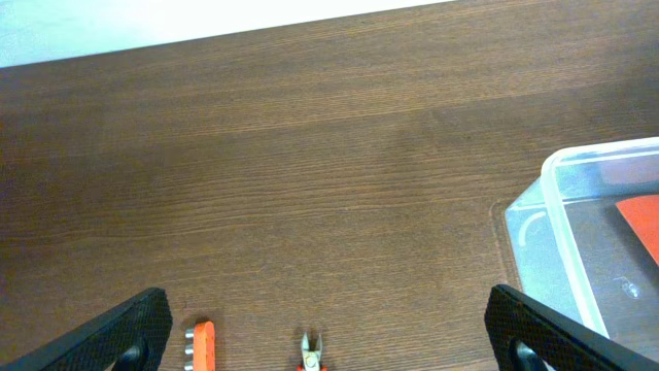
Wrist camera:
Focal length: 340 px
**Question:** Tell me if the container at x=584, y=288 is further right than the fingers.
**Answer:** Yes

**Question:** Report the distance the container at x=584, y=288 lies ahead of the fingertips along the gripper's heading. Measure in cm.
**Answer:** ~7.4 cm

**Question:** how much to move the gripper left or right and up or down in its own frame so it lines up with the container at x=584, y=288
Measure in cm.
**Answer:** 14.6 cm right, then 6.3 cm down

